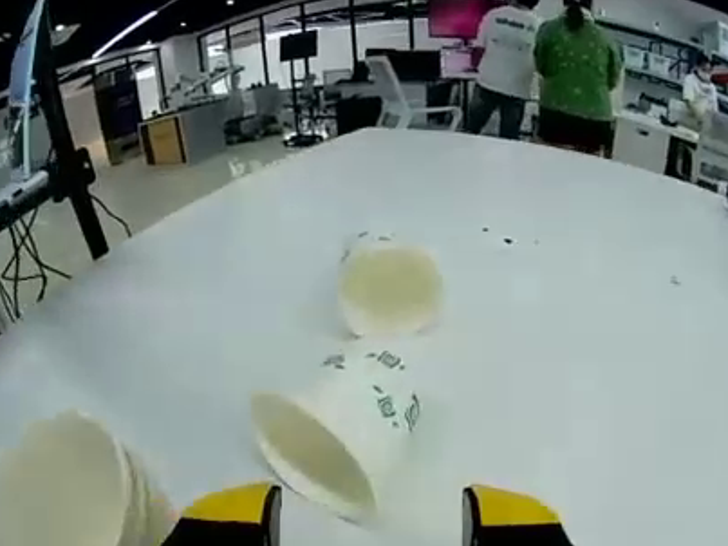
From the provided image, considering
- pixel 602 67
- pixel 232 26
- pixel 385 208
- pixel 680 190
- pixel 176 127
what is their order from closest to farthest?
pixel 385 208 → pixel 680 190 → pixel 602 67 → pixel 176 127 → pixel 232 26

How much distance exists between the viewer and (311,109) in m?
4.499

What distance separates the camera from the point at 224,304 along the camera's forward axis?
0.335m

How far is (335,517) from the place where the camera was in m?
0.161

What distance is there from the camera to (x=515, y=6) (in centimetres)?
172.9

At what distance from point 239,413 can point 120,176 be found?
5758 millimetres

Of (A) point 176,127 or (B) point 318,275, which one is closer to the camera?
(B) point 318,275

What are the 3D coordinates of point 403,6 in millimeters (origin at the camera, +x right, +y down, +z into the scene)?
(510, -3596, 4177)

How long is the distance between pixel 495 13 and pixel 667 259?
2133 mm

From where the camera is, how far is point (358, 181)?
615mm

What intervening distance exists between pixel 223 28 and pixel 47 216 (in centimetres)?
398.1

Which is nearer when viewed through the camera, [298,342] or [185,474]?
[185,474]

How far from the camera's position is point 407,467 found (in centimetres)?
18.5

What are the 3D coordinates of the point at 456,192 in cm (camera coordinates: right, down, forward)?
(13.7, -12.2, 55.0)

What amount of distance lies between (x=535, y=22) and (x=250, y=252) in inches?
88.16

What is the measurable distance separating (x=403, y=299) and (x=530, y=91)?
7.500ft

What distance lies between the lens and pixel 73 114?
4.462 metres

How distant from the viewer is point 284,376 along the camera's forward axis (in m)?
0.252

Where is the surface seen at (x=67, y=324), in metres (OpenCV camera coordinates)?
(-0.331, 0.049, 0.328)

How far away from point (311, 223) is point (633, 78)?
4.550 metres

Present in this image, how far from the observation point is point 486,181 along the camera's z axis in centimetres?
59.6

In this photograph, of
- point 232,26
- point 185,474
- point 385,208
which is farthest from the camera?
point 232,26

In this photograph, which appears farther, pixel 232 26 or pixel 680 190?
pixel 232 26
